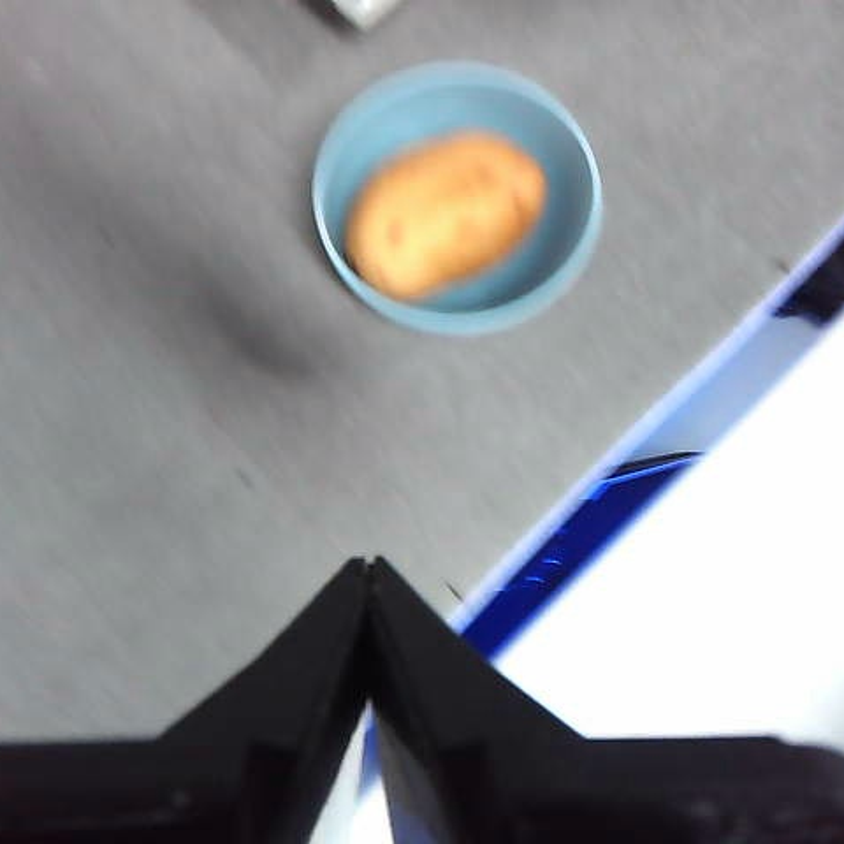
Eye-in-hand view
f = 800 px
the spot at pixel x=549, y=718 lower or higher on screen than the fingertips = lower
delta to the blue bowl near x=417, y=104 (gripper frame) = 2.2 cm to the right, 7.9 cm up, 28.0 cm forward
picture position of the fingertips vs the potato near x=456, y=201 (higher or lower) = lower
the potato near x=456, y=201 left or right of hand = right
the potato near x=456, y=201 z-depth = 34.9 cm
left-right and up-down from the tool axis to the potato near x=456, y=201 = 3.8 cm to the right, 4.0 cm up
